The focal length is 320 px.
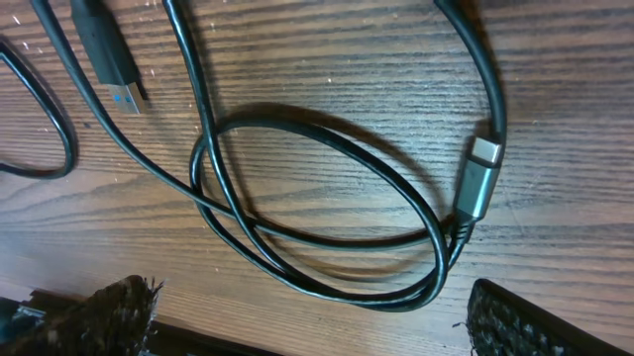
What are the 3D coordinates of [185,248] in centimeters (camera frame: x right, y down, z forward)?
(-8.4, 4.8, 21.0)

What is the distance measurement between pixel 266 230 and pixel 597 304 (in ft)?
0.49

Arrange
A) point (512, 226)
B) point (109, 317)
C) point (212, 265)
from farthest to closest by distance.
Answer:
point (212, 265) > point (512, 226) > point (109, 317)

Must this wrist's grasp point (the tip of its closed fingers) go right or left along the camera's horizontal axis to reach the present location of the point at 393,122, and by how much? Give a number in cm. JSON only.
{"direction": "right", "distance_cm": 2.7}

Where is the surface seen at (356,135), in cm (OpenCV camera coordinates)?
(1.5, -1.5, 11.6)

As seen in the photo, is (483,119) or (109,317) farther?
(483,119)

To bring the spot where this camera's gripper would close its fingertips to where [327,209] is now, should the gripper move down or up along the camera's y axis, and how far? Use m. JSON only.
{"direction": "up", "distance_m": 0.020}

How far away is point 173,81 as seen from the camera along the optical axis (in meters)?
0.12

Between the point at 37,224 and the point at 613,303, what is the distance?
372 mm

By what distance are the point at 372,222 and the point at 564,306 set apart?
9.3 centimetres

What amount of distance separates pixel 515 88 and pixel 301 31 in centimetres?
6.4

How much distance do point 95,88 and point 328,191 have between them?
0.11 meters

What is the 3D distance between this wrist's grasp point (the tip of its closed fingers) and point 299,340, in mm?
184

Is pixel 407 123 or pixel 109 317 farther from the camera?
pixel 407 123

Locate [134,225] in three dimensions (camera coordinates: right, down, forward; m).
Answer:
(-0.119, 0.033, 0.211)

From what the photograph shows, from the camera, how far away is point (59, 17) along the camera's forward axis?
12.0cm

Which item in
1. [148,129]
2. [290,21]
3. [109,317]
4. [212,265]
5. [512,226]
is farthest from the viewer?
[212,265]

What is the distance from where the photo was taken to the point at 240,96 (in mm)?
119

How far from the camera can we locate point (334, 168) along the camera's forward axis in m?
0.13

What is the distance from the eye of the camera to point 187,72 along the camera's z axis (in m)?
0.12

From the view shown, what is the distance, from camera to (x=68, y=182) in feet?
0.65

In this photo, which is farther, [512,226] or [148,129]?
[148,129]

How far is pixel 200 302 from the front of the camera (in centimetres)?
26.3

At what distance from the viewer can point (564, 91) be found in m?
0.09

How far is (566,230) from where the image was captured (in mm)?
116

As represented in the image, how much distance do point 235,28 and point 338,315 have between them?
179 mm

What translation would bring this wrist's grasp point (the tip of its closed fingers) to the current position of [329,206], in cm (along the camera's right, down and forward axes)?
(0.7, -2.1, 4.9)
